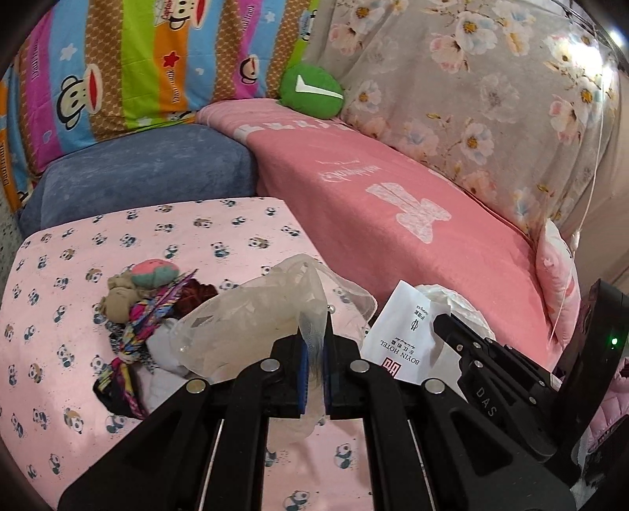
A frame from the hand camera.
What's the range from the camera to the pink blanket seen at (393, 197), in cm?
62.6 cm
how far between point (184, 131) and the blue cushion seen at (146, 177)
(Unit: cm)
38.1 cm
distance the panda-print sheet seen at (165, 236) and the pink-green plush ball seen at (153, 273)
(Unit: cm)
14.0 cm
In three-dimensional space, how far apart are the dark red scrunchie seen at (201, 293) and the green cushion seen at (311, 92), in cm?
116.3 cm
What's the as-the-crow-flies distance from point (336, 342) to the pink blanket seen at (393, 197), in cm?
60.0 cm
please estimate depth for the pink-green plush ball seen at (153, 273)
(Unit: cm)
25.3 cm
